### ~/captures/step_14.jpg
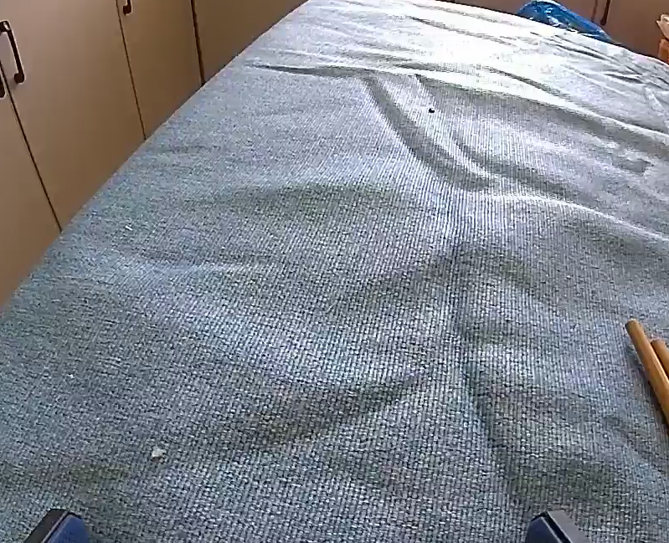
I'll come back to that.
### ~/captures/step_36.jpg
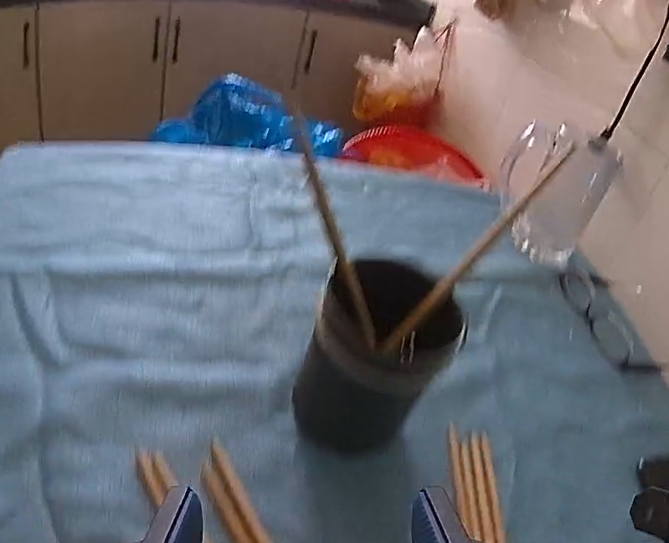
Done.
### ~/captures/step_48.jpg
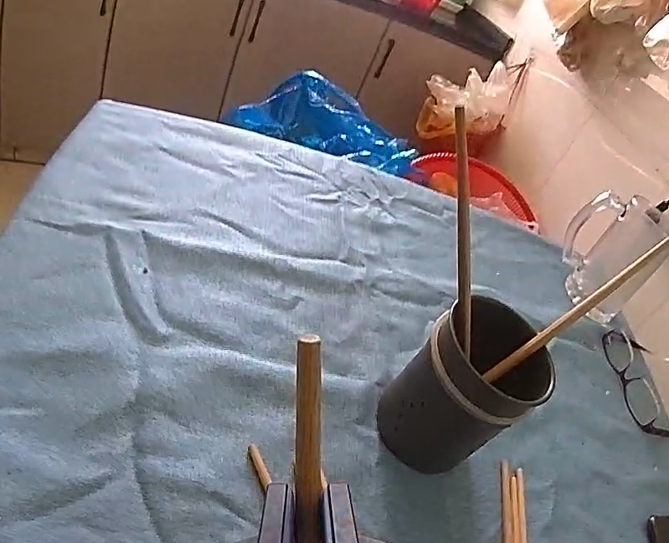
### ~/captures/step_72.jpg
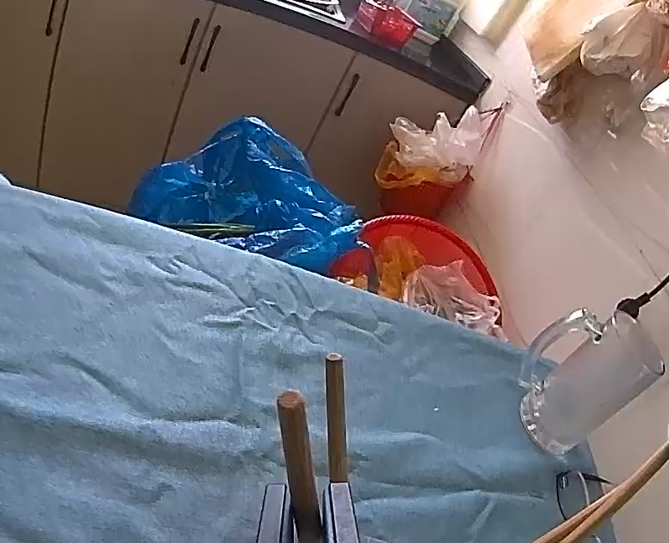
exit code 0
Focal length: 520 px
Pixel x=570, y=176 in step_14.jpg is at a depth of 217 mm.
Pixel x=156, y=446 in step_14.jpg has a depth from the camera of 115 mm.
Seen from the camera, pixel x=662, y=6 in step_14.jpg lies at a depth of 1006 mm.
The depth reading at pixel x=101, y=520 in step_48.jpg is 224 mm.
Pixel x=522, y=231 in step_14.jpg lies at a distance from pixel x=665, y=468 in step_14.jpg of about 99 mm.
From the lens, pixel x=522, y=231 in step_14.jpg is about 184 mm away.
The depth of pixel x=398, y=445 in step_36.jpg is 321 mm.
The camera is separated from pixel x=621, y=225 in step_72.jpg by 742 mm.
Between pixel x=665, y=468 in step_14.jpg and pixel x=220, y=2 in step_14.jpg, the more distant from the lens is pixel x=220, y=2 in step_14.jpg.
